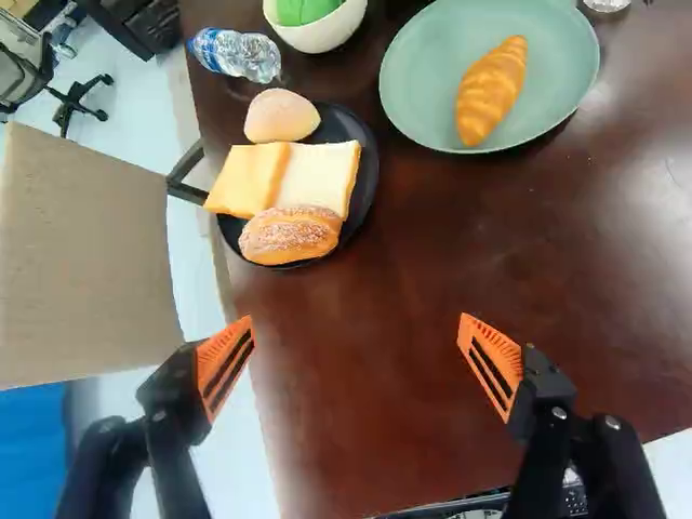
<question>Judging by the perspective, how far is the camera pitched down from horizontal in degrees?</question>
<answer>67°.</answer>
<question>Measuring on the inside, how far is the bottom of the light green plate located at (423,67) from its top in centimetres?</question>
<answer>1.2 centimeters.</answer>
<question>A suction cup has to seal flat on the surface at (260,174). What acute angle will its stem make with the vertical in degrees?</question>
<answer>5°.</answer>
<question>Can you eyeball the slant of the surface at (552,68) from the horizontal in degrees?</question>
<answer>4°.</answer>
